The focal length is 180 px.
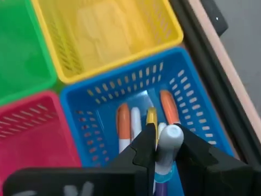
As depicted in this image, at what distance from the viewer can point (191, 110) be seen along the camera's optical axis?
171 millimetres

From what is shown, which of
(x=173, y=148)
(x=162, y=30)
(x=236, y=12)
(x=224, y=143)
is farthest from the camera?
(x=236, y=12)

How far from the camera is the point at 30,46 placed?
0.709 feet

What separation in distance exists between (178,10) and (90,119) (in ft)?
0.533

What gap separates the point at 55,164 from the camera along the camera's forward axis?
19.3cm

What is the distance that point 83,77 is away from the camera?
0.492ft

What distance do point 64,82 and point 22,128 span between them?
8.0cm

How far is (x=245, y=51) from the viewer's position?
1.088 metres

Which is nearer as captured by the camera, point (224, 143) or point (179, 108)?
point (224, 143)

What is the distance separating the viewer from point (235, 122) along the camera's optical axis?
0.592 ft

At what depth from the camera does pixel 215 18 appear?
59.2cm

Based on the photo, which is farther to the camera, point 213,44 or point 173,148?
point 213,44

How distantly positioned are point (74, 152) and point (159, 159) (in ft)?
0.256

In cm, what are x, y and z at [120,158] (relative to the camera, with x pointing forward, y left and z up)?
(6.5, 0.4, -2.2)

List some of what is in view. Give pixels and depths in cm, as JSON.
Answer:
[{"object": "blue basket", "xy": [195, 93], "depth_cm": 15.4}, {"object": "marker", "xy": [168, 143], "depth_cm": 7.9}]

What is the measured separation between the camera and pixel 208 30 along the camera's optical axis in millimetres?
207

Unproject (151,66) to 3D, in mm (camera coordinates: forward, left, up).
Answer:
(159, -19, 28)

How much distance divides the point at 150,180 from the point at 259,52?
4.458 feet
